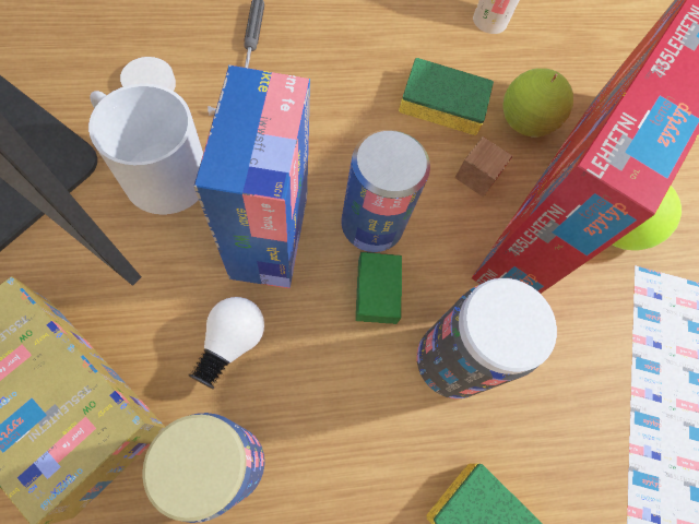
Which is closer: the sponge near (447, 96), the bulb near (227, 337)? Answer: the bulb
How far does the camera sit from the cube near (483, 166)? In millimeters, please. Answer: 519 mm
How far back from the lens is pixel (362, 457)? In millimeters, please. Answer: 439 mm
